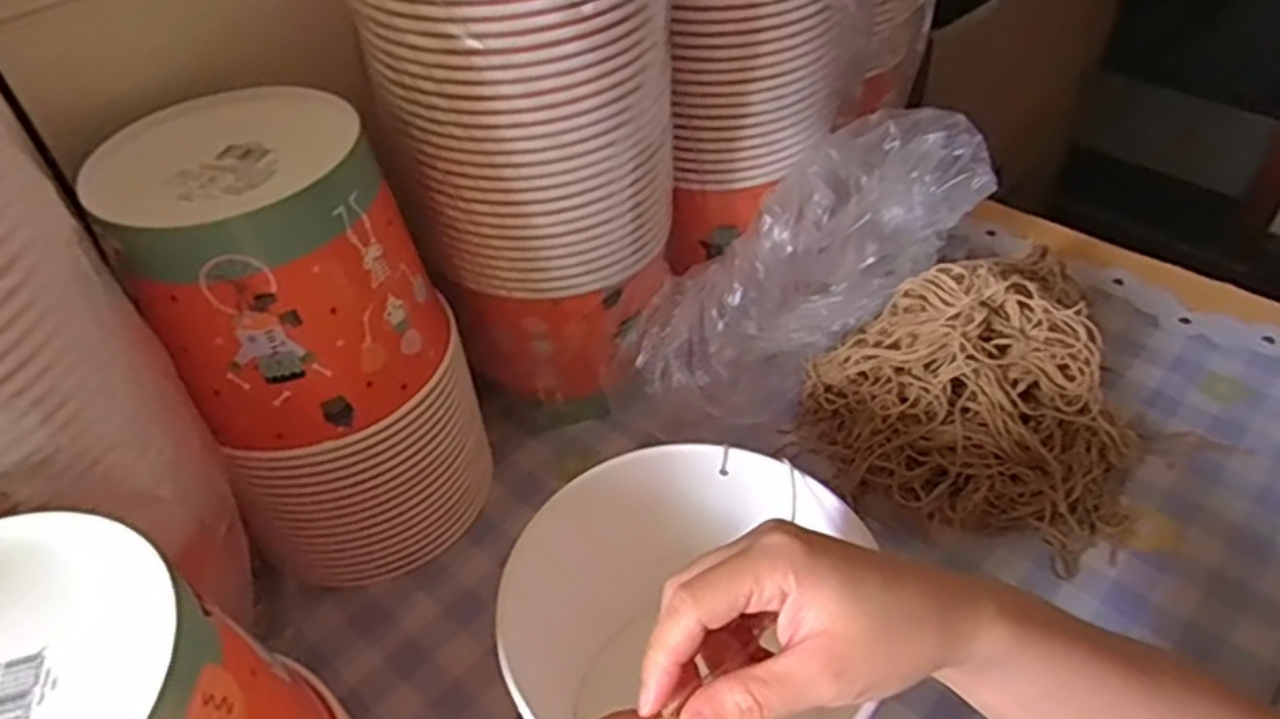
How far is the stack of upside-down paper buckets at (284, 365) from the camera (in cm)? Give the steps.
Edges: (186, 100), (419, 567)
True span ≈ 29.7 cm
Span in the image = √((419 - 186)² + (567 - 100)²) = 522 px
Focal length ≈ 850 px
Depth = focal length · true span / span in the image = 850 · 29.7 / 522 = 48.4 cm
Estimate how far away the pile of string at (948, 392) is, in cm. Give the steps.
Edges: (796, 435), (1140, 435)
True span ≈ 22.0 cm
Span in the image = 1140 - 796 = 344 px
Depth = focal length · true span / span in the image = 850 · 22.0 / 344 = 54.4 cm
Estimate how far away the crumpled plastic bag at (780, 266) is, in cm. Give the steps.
Edges: (949, 110), (656, 422)
True span ≈ 28.7 cm
Span in the image = √((949 - 656)² + (422 - 110)²) = 428 px
Depth = focal length · true span / span in the image = 850 · 28.7 / 428 = 57.0 cm
